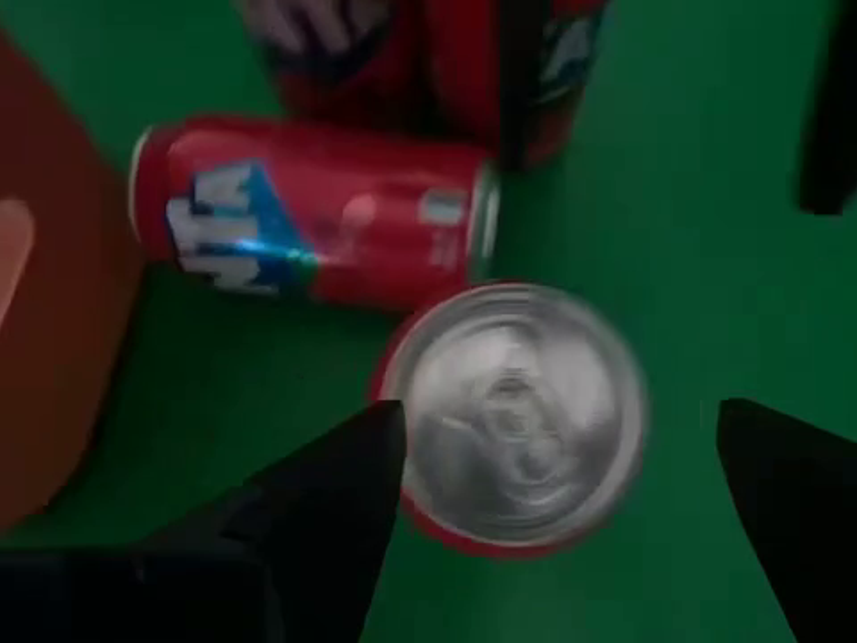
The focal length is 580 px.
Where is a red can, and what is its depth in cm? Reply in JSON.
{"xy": [513, 45], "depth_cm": 9.6}
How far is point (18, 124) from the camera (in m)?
0.151
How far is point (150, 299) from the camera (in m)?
0.242
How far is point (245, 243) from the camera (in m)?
0.195
